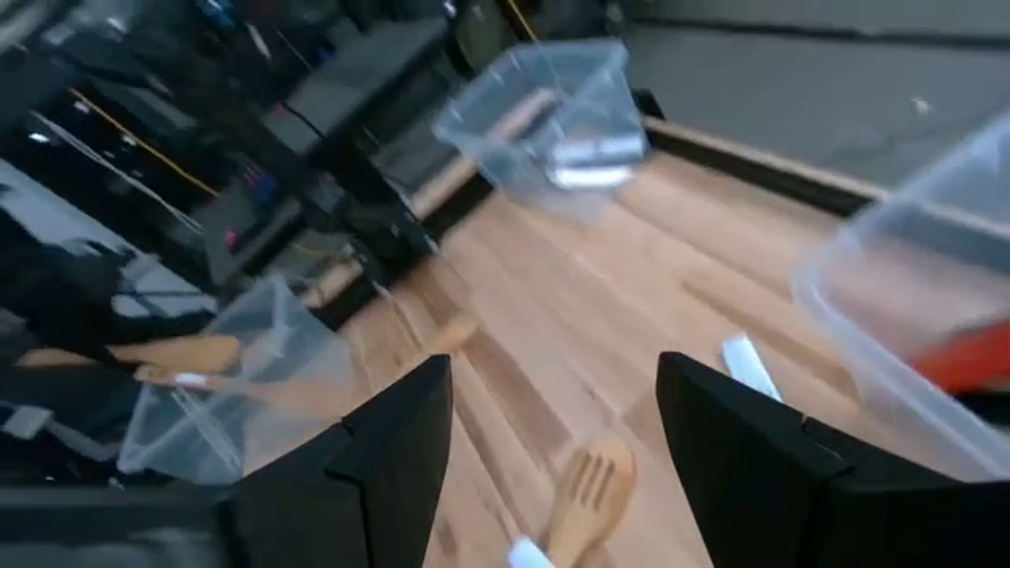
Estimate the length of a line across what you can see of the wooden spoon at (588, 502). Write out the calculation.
Actual size ≈ 5.7 cm
Edge pixels: (558, 490), (621, 516)
Size in pixels = √((621 − 558)² + (516 − 490)²) = 68 px
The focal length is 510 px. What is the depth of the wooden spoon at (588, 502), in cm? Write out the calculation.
Distance from the camera = focal length × actual size / size in pixels = 510 × 5.7 / 68 = 42.8 cm
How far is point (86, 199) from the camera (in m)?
3.084
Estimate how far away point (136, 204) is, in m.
3.210
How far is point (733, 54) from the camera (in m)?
2.218
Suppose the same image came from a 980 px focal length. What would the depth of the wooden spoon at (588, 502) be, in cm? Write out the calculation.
Distance from the camera = focal length × actual size / size in pixels = 980 × 5.7 / 68 = 82.1 cm
